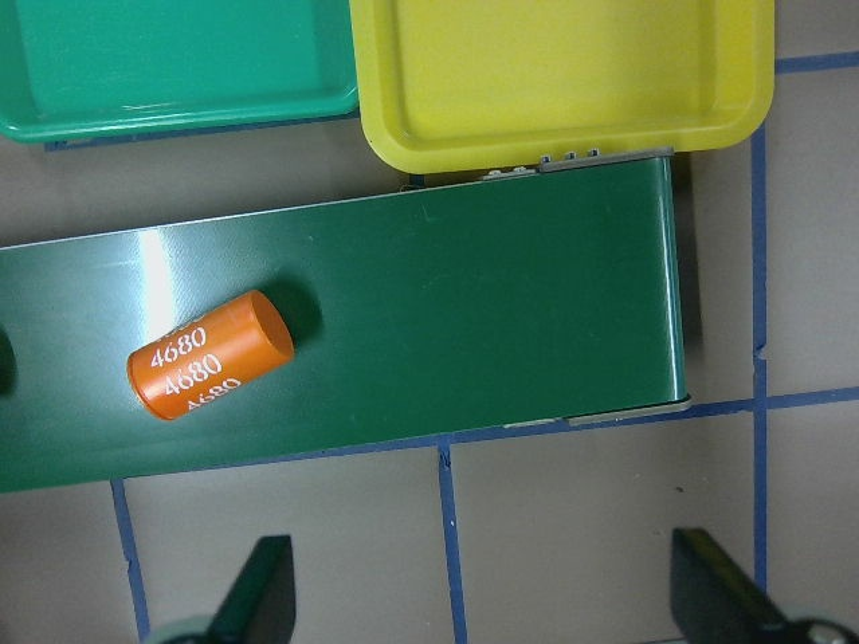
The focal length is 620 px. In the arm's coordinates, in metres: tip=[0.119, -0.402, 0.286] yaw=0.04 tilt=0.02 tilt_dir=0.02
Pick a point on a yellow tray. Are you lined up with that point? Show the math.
Yellow tray: pixel (473, 83)
Where the gripper would land: (446, 374)
Gap right in the image ≈ 0.024 m
Gap up in the image ≈ 0.188 m
Image right, in the arm's axes = (cos(yaw), sin(yaw)) = (cos(0.04), sin(0.04)) = (0.999, 0.040)
Image up, in the arm's axes = (-sin(yaw), cos(yaw)) = (-0.040, 0.999)
Move = gap right · image right + gap up · image up = 0.024 · (0.999, 0.040) + 0.188 · (-0.040, 0.999) = (0.016, 0.189) m
New position = tip + move = (0.119, -0.402) + (0.016, 0.189) = (0.135, -0.213) m
Length of the move = √(0.016² + 0.189²) = 0.190 m
Lined up (within 0.02 m)? 0.190 ≥ 0.02, so no
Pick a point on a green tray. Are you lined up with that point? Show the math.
Green tray: pixel (502, 301)
Where the gripper would land: (446, 374)
Gap right in the image ≈ 0.035 m
Gap up in the image ≈ 0.046 m
Image right, in the arm's axes = (cos(yaw), sin(yaw)) = (cos(0.04), sin(0.04)) = (0.999, 0.040)
Image up, in the arm's axes = (-sin(yaw), cos(yaw)) = (-0.040, 0.999)
Move = gap right · image right + gap up · image up = 0.035 · (0.999, 0.040) + 0.046 · (-0.040, 0.999) = (0.033, 0.047) m
New position = tip + move = (0.119, -0.402) + (0.033, 0.047) = (0.152, -0.355) m
Length of the move = √(0.033² + 0.047²) = 0.057 m
Lined up (within 0.02 m)? 0.057 ≥ 0.02, so no
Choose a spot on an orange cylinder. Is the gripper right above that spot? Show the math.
Orange cylinder: pixel (239, 341)
Where the gripper would land: (446, 374)
Gap right in the image ≈ -0.118 m
Gap up in the image ≈ 0.029 m
Image right, in the arm's axes = (cos(yaw), sin(yaw)) = (cos(0.04), sin(0.04)) = (0.999, 0.040)
Image up, in the arm's axes = (-sin(yaw), cos(yaw)) = (-0.040, 0.999)
Move = gap right · image right + gap up · image up = -0.118 · (0.999, 0.040) + 0.029 · (-0.040, 0.999) = (-0.119, 0.024) m
New position = tip + move = (0.119, -0.402) + (-0.119, 0.024) = (0.000, -0.378) m
Length of the move = √((-0.119)² + 0.024²) = 0.121 m
Lined up (within 0.02 m)? 0.121 ≥ 0.02, so no
